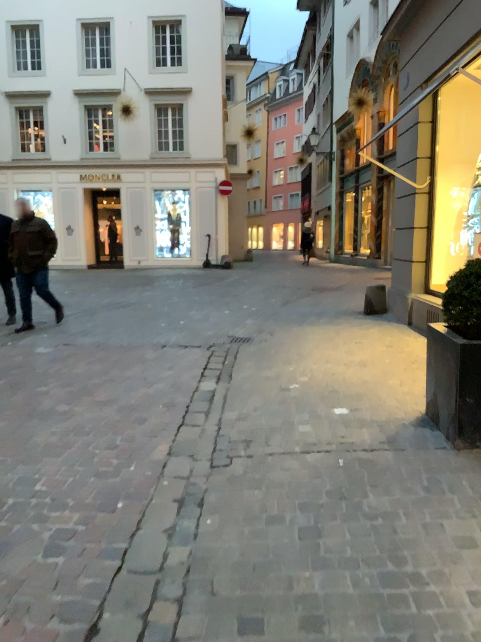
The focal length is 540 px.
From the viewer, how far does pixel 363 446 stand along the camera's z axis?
3.00 metres

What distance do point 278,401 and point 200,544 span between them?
5.79 feet

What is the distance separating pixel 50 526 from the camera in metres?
2.26

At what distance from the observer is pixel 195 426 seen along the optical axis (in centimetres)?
342

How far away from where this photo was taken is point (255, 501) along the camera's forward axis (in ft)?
8.11

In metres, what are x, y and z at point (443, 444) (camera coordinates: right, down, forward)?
(1.12, 0.72, 2.95)

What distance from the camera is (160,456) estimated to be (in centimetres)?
298

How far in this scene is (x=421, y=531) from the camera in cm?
217

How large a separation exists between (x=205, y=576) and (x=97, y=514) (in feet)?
2.13

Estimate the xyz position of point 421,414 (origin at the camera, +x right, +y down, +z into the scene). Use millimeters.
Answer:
(1164, 640, 3438)

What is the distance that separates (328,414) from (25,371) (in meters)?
2.70

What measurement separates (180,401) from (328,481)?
1.55 metres

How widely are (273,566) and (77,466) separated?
1.29m

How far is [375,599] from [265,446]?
133 cm

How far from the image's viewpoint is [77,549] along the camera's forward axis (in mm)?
2109

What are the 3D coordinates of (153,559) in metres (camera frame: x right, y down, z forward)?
(-0.33, 0.95, 2.07)

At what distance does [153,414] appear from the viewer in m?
3.63

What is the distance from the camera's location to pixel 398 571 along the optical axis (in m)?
1.94
